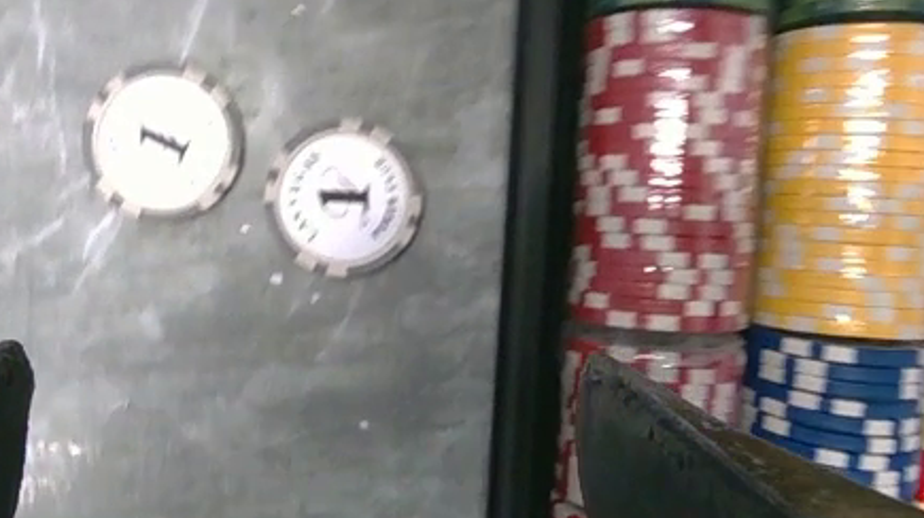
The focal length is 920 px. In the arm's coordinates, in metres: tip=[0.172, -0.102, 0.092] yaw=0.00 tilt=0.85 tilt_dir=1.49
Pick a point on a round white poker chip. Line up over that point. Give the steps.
Round white poker chip: at (345, 194)
Going straight down, the gripper lands at: (288, 310)
Error right in the image ≈ 0.014 m
Error up in the image ≈ 0.030 m
Image right, in the arm's axes = (cos(yaw), sin(yaw)) = (cos(0.00), sin(0.00)) = (1.000, 0.000)
Image up, in the arm's axes = (-sin(yaw), cos(yaw)) = (0.000, 1.000)
Move = error right · image right + error up · image up = 0.014 · (1.000, 0.000) + 0.030 · (0.000, 1.000) = (0.014, 0.030) m
Target = tip + move = (0.172, -0.102) + (0.014, 0.030) = (0.186, -0.072) m
Distance to move = √(0.014² + 0.030²) = 0.033 m
Lined up before the move (within 0.02 m)? 0.033 ≥ 0.02, so no
